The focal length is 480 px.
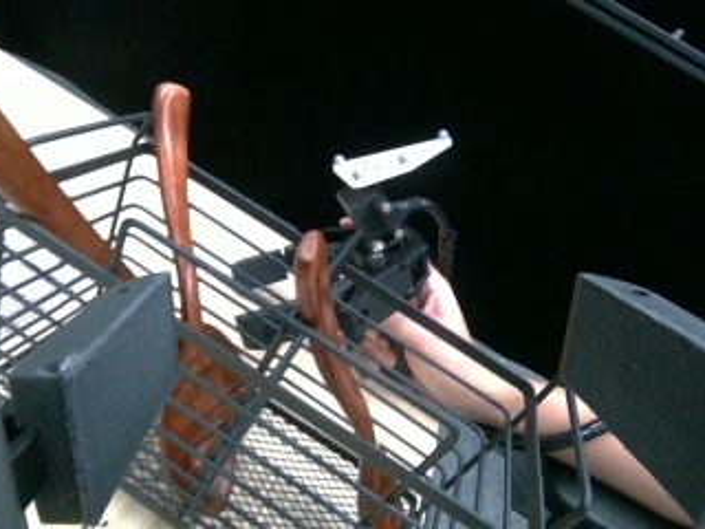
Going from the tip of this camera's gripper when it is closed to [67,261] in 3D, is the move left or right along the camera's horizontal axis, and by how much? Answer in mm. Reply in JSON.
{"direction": "left", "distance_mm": 92}

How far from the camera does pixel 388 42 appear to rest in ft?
3.757

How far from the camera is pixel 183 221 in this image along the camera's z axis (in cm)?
19.9

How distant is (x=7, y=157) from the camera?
0.428 ft

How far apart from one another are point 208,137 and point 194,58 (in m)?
0.220

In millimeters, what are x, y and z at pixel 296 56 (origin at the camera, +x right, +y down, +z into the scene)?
(-146, -535, 1215)

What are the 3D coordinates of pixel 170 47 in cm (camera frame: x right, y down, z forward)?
(-50.2, -59.9, 128.1)

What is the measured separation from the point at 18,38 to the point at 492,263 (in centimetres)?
156.0

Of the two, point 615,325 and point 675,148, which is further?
point 675,148

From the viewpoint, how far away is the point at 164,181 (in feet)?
0.641

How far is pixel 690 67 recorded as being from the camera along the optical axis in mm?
966

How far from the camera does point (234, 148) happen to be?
138.7 cm

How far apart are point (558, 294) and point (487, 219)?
0.291 meters

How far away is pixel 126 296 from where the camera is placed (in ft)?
0.254

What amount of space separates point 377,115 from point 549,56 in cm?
41.2

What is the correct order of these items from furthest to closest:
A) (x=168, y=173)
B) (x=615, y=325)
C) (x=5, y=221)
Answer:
1. (x=168, y=173)
2. (x=5, y=221)
3. (x=615, y=325)

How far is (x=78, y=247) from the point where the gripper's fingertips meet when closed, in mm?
106

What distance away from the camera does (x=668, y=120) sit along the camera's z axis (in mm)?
1075

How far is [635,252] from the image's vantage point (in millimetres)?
1233

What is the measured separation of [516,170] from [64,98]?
40.46 inches

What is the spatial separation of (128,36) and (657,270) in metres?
1.540

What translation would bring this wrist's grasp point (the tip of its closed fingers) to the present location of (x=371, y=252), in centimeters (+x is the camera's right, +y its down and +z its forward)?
(0.7, -1.4, 19.1)

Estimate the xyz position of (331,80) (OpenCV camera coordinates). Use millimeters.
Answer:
(-55, -473, 1222)

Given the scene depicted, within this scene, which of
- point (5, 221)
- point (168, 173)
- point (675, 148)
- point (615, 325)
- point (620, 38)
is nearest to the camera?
point (615, 325)

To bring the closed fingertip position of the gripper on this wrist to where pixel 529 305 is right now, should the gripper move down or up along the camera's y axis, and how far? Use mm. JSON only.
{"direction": "down", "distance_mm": 108}

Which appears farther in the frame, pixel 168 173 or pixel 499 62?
pixel 499 62
